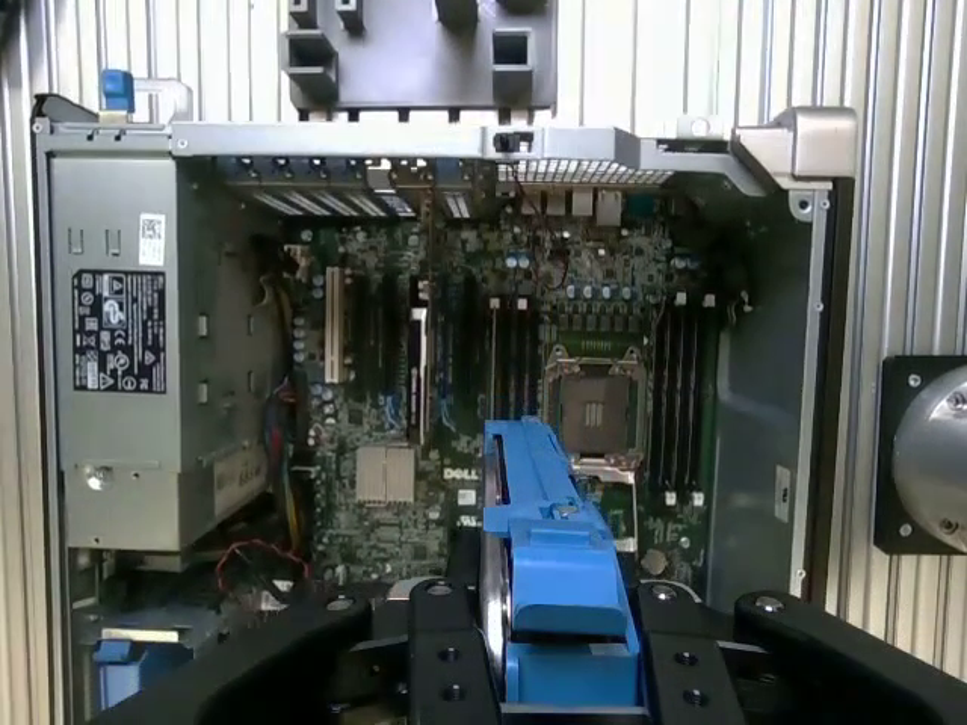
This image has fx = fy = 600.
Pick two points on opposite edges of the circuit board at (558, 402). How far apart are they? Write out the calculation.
Real span ≈ 30.7 cm
Edge pixels: (306, 406), (709, 401)
Apparent span = sqrt((709 - 306)^2 + (406 - 401)^2) = 403 px
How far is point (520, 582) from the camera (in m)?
0.10
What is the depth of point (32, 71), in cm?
46.1
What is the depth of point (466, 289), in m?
0.45
